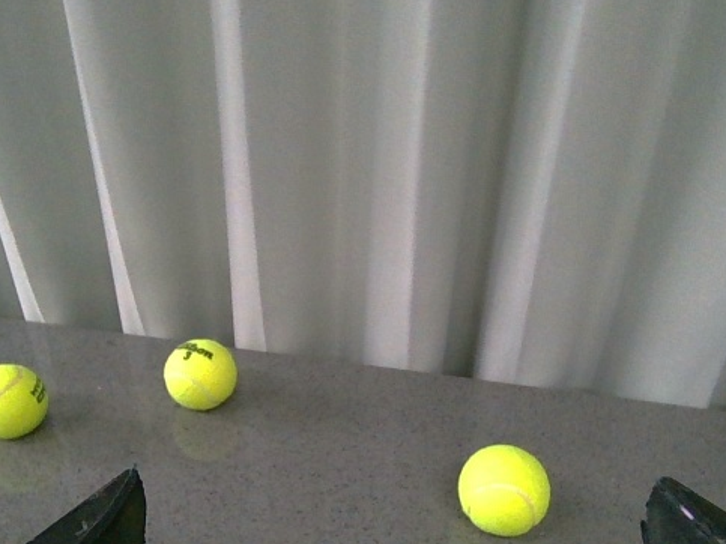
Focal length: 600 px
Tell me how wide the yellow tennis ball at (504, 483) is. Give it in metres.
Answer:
0.065 m.
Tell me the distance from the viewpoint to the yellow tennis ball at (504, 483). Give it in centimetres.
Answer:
43.0 cm.
